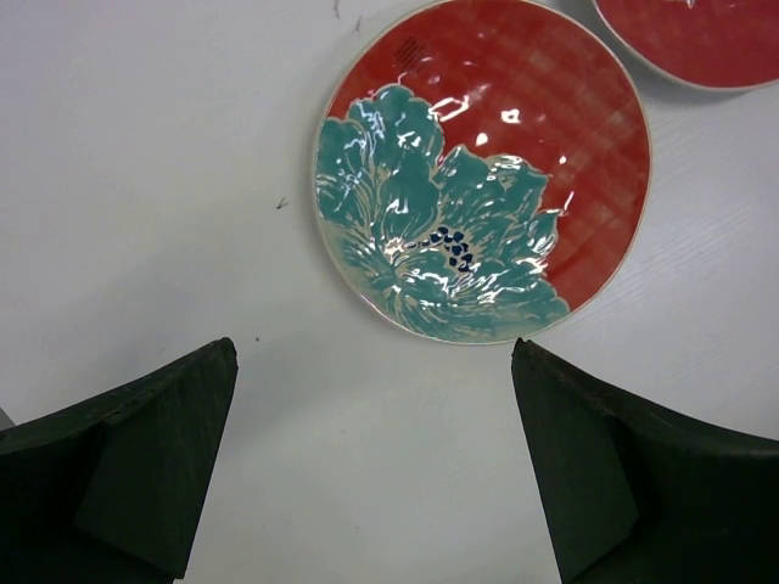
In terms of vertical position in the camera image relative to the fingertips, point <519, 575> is further down.
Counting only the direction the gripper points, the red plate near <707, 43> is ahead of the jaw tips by 22.9 centimeters.
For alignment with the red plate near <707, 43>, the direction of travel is right.
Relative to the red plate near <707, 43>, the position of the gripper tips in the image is lower.
